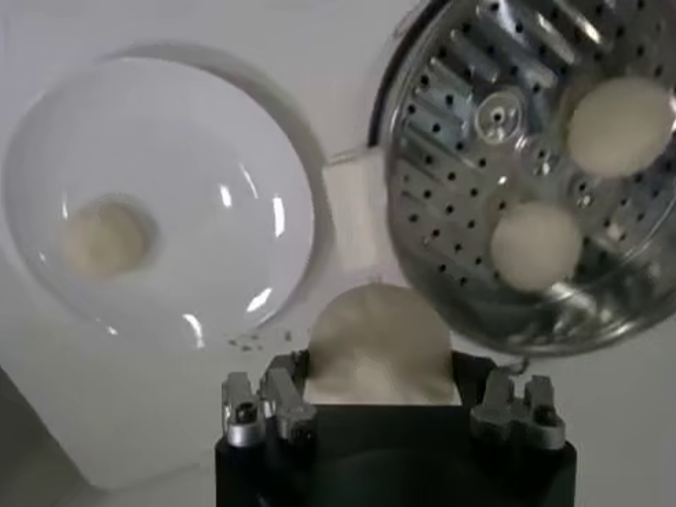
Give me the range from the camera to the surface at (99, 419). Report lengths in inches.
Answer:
23.4 inches.
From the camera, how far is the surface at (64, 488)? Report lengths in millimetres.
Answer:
623 millimetres.
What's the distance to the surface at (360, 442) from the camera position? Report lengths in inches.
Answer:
5.8 inches.
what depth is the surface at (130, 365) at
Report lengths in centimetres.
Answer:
57.0 centimetres.
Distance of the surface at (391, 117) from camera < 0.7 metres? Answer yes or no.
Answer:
Yes.
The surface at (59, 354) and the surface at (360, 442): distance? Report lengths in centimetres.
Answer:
53.1 centimetres.
